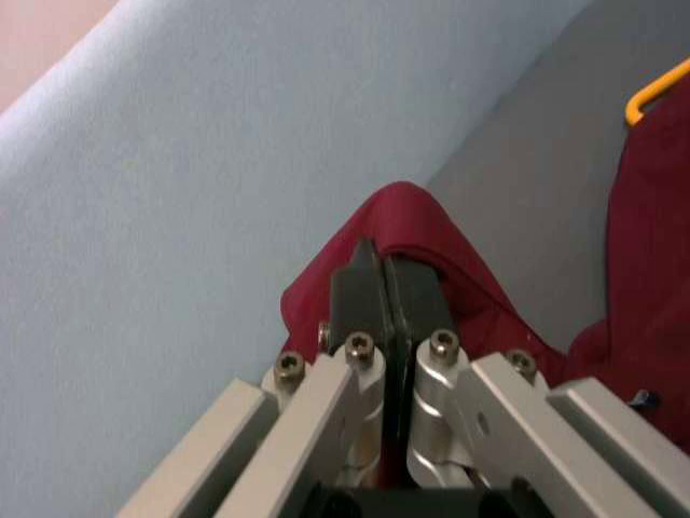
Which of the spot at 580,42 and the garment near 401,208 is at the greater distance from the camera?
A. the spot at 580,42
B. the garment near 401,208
A
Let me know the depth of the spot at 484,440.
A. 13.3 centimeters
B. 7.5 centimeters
B
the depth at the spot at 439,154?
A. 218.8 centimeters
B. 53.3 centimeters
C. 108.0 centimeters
B
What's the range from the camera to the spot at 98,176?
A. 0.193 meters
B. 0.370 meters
B
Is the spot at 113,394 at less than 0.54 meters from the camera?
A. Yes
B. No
A
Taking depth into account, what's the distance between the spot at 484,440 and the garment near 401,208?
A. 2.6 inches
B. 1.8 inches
A
